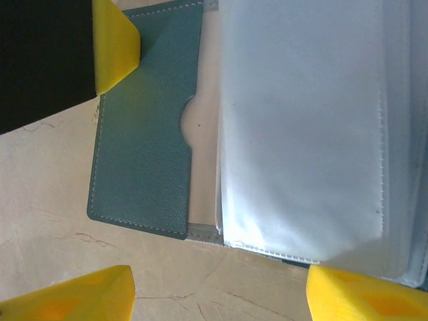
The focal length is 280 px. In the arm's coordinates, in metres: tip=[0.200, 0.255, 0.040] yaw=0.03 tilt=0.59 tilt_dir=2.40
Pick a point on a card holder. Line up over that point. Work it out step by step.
Card holder: pixel (143, 143)
Where the gripper would land: (250, 250)
Offset right in the image ~ -0.055 m
Offset up in the image ~ 0.047 m
Image right, in the arm's axes = (cos(yaw), sin(yaw)) = (cos(0.03), sin(0.03)) = (1.000, 0.030)
Image up, in the arm's axes = (-sin(yaw), cos(yaw)) = (-0.030, 1.000)
Move = offset right * image right + offset up * image up = -0.055 * (1.000, 0.030) + 0.047 * (-0.030, 1.000) = (-0.056, 0.045) m
New position = tip + move = (0.200, 0.255) + (-0.056, 0.045) = (0.144, 0.300) m
Distance to move = sqrt((-0.056)**2 + 0.045**2) = 0.072 m
Lined up to begin with (within 0.02 m)? 0.072 >= 0.02, so no
